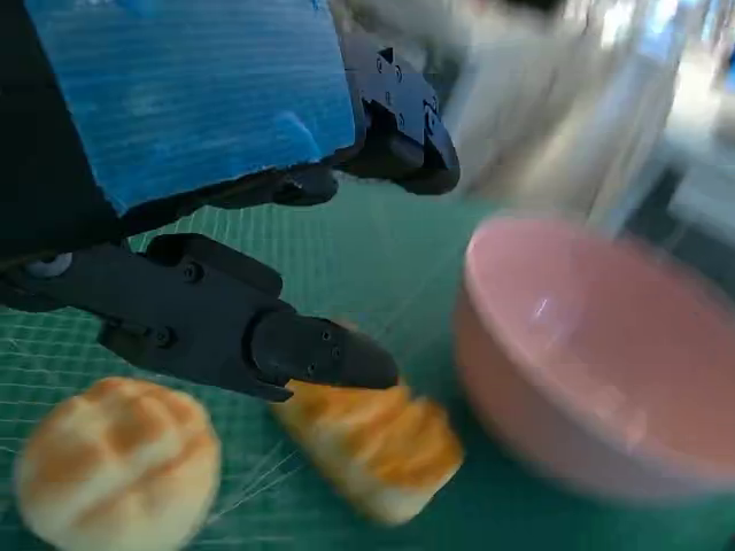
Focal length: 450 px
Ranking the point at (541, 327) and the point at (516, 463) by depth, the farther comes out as the point at (541, 327).
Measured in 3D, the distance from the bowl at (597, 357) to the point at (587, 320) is 29 mm.
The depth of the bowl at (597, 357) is 335 mm.
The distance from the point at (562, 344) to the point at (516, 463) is 99 mm.
